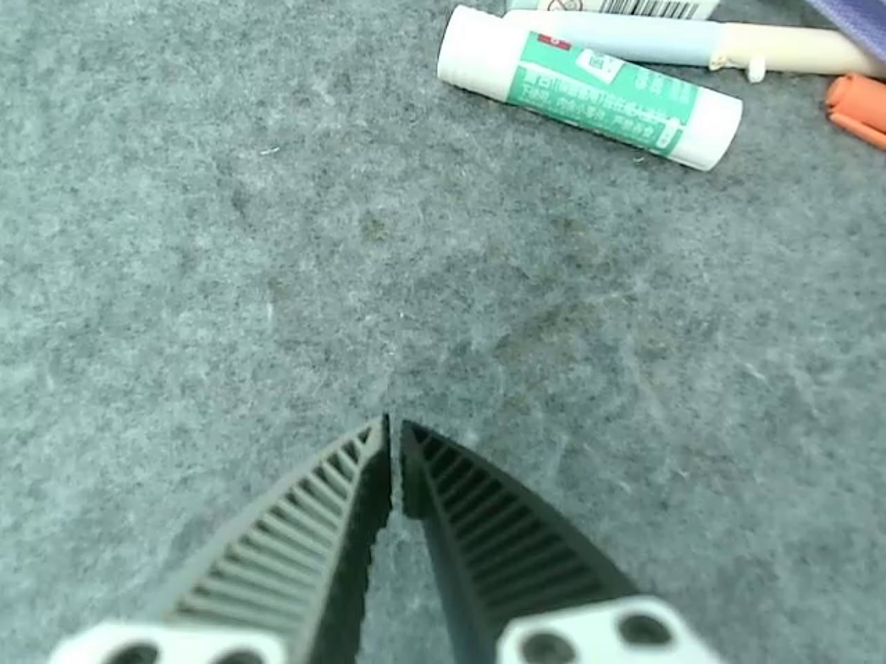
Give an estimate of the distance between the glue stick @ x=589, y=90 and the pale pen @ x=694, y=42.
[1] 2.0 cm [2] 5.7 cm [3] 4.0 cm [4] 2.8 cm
3
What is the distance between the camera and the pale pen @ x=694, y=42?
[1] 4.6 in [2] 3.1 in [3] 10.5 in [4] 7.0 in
4
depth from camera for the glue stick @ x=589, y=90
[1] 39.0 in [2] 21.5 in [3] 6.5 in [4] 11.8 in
3
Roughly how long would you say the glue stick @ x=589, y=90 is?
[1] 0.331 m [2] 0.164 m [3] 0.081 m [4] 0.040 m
3
